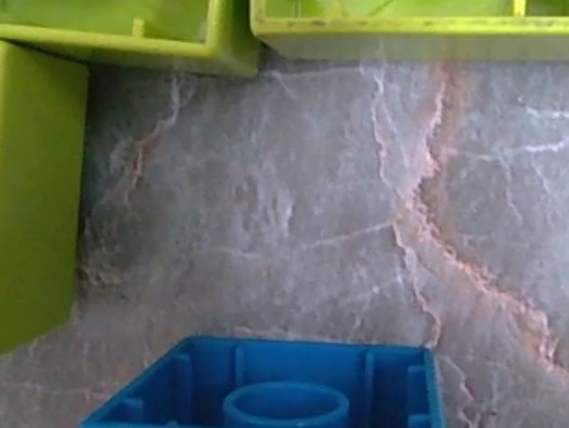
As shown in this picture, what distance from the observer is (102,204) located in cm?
9.5

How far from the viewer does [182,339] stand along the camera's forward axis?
0.088 meters

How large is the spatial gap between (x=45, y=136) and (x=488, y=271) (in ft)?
0.174

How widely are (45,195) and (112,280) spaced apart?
18 millimetres

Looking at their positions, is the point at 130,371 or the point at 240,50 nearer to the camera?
the point at 240,50

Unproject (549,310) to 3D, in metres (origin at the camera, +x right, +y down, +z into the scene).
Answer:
(0.032, 0.012, 0.086)

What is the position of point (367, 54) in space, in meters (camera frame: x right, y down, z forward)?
(0.009, -0.017, 0.079)

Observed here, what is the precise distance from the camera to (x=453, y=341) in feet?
0.290

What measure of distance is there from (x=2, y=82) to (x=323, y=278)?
1.67 inches

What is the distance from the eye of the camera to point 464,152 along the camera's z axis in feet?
0.284

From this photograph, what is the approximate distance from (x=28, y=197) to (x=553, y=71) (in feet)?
0.199

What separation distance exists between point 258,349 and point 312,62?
3.5 cm

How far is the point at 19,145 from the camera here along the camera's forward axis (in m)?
0.075

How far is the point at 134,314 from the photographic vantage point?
0.095 m

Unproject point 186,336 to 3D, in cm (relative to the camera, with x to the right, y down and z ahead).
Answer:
(-1.2, 1.6, 9.4)

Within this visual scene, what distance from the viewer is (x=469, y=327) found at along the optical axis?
8.8 cm

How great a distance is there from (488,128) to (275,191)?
1.06 inches

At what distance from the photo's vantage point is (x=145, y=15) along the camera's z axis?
0.283 ft

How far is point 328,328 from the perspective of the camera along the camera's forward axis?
9.1 centimetres
